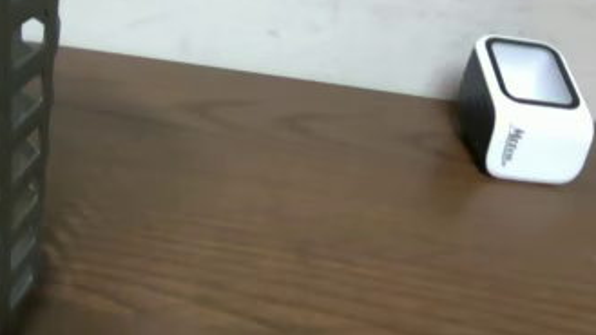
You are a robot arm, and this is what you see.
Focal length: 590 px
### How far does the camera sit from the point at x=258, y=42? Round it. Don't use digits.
fifty-eight centimetres

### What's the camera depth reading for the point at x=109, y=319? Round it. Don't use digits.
thirty centimetres

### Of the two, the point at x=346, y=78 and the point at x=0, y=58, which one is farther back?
the point at x=346, y=78

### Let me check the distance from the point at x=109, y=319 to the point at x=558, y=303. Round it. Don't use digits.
twenty-eight centimetres

